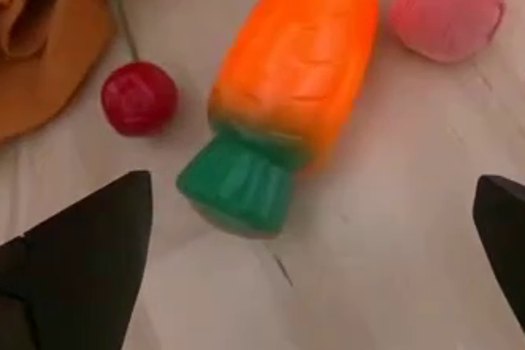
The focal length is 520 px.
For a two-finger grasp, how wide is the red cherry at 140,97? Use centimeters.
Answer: 2.4 centimeters.
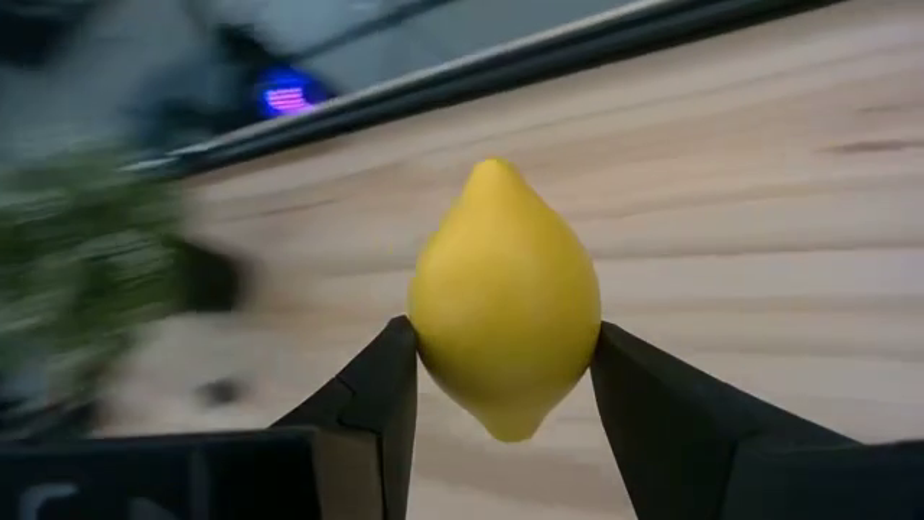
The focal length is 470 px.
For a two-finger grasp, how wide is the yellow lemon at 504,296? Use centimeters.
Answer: 4.4 centimeters.
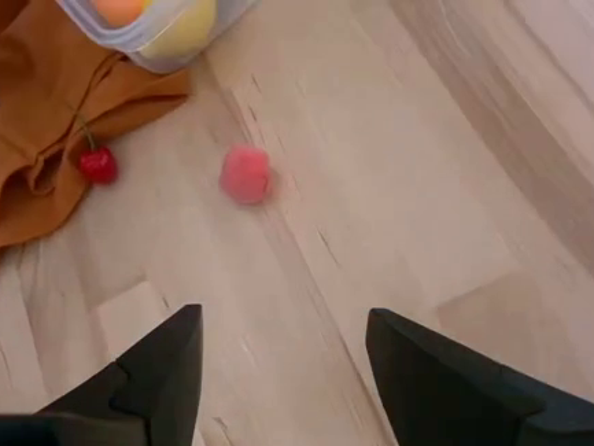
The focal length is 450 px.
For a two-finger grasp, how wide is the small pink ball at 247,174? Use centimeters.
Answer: 3.0 centimeters.
